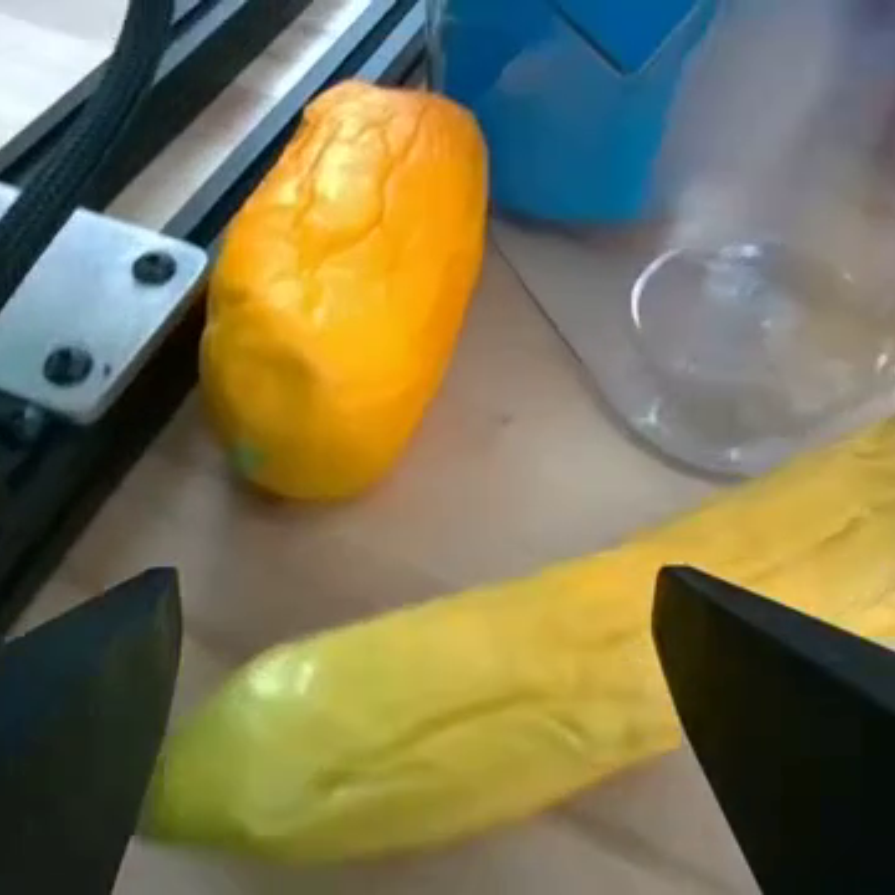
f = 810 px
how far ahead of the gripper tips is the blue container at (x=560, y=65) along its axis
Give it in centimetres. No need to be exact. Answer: Approx. 11 centimetres.
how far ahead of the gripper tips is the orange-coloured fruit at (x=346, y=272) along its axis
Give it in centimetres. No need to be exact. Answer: Approx. 4 centimetres.
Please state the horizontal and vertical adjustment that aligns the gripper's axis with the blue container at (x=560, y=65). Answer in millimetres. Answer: To line the gripper up with the blue container at (x=560, y=65) in its own frame, it should move 39 millimetres to the right and 77 millimetres up.
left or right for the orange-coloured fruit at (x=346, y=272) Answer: Should be left.
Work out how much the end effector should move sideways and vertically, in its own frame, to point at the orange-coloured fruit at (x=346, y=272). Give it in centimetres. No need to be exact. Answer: The gripper should go 1 centimetre to the left and 4 centimetres up.
